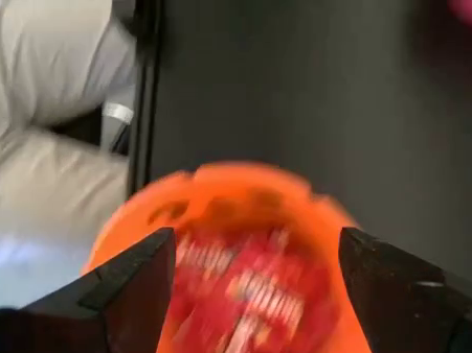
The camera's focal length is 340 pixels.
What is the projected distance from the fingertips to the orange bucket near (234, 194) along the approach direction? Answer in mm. 117 mm.
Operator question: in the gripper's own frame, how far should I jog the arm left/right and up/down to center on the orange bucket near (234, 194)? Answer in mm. 6 mm to the left and 31 mm down.
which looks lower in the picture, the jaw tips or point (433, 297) Point (433, 297).
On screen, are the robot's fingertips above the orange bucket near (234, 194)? No.
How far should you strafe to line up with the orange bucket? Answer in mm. 6 mm to the left.
